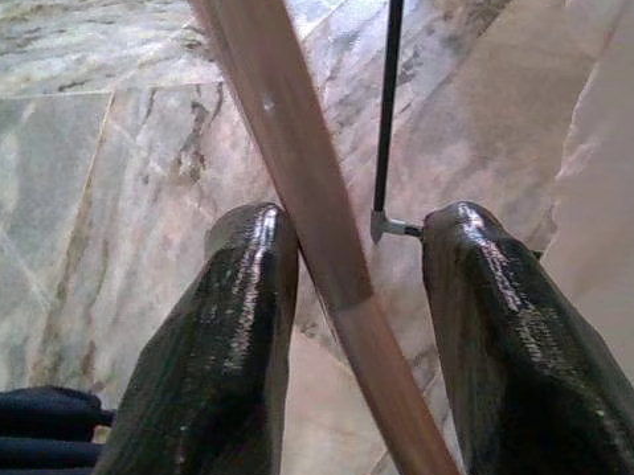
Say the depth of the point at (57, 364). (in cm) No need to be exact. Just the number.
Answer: 87
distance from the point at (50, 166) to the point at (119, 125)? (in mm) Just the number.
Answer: 145
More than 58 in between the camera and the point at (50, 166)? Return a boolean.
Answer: False
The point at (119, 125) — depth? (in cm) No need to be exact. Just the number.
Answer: 107
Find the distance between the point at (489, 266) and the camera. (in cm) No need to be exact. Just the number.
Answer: 7
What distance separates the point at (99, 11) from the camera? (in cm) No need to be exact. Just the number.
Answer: 122
